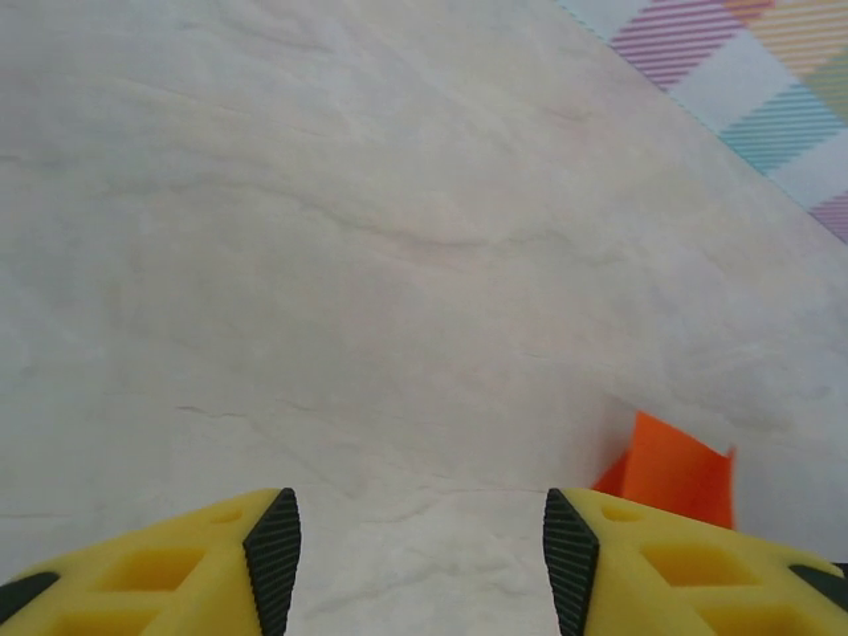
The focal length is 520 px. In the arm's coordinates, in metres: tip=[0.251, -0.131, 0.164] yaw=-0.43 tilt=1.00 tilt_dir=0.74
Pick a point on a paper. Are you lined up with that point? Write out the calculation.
Paper: at (673, 471)
Spot straight below the gripper: (226, 540)
Gap right in the image ≈ 0.242 m
Gap up in the image ≈ 0.039 m
Image right, in the arm's axes = (cos(yaw), sin(yaw)) = (cos(-0.43), sin(-0.43)) = (0.909, -0.417)
Image up, in the arm's axes = (-sin(yaw), cos(yaw)) = (0.417, 0.909)
Move = gap right * image right + gap up * image up = 0.242 * (0.909, -0.417) + 0.039 * (0.417, 0.909) = (0.236, -0.065) m
New position = tip + move = (0.251, -0.131) + (0.236, -0.065) = (0.487, -0.196) m
Distance to move = sqrt(0.236^2 + (-0.065)^2) = 0.245 m
Lined up (within 0.02 m)? 0.245 >= 0.02, so no
